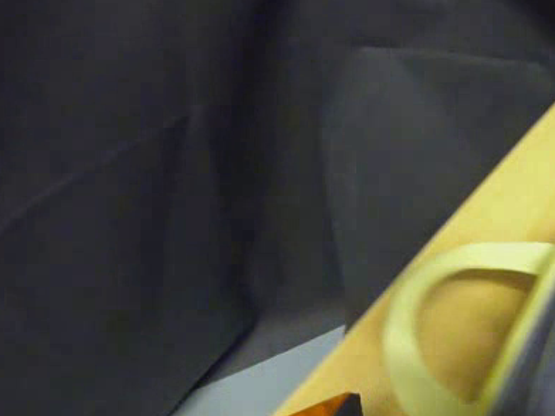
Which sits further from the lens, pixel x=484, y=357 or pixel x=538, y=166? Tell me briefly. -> Looks like pixel x=538, y=166.
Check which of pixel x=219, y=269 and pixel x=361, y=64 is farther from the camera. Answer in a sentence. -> It's pixel x=219, y=269.
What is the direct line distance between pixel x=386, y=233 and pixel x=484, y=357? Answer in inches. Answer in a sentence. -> My estimate is 23.9 in.
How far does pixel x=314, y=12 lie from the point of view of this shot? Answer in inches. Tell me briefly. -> About 23.1 in.
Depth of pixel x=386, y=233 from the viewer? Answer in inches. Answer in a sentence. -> It's roughly 32.6 in from the lens.
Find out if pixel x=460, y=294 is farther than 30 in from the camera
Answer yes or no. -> No.
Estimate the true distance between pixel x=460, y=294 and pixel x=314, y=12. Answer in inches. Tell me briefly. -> About 19.6 in.
